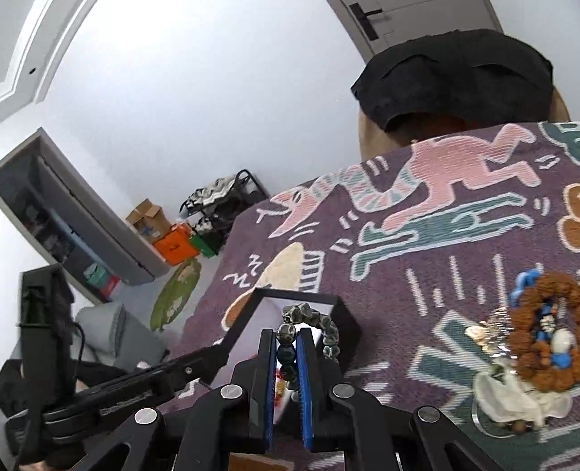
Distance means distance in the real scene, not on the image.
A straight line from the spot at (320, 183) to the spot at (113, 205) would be 2.6 metres long.
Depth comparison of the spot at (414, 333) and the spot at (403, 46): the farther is the spot at (403, 46).
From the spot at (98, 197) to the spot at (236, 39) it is 1.9 metres.
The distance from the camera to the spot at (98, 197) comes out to 2.2 metres.
